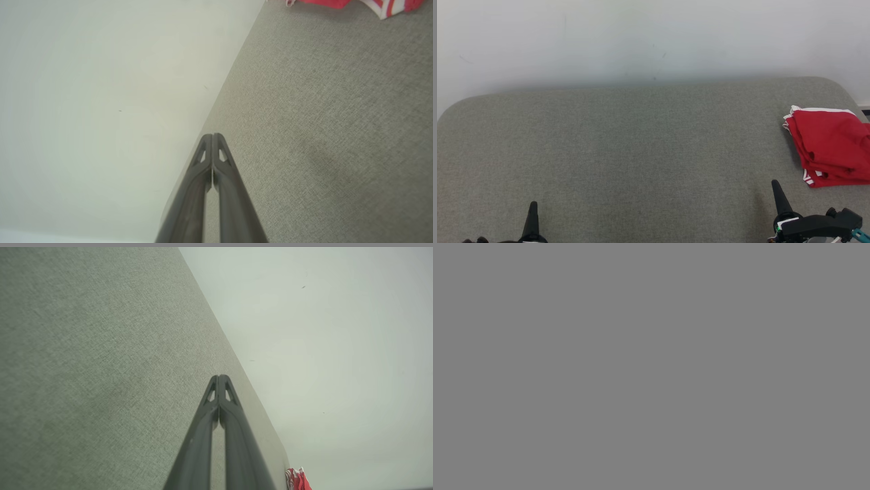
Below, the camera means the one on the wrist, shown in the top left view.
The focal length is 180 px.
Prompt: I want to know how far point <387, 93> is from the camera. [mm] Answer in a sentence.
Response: Along the camera's viewing axis, point <387, 93> is 126 mm out.

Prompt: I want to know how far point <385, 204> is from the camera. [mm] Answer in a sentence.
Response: Along the camera's viewing axis, point <385, 204> is 106 mm out.

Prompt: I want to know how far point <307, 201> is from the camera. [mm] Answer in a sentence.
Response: Along the camera's viewing axis, point <307, 201> is 152 mm out.

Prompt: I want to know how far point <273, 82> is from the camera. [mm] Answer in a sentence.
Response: Along the camera's viewing axis, point <273, 82> is 259 mm out.

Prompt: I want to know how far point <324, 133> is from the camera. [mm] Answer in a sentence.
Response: Along the camera's viewing axis, point <324, 133> is 160 mm out.

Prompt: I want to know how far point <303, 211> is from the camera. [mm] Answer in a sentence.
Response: Along the camera's viewing axis, point <303, 211> is 153 mm out.

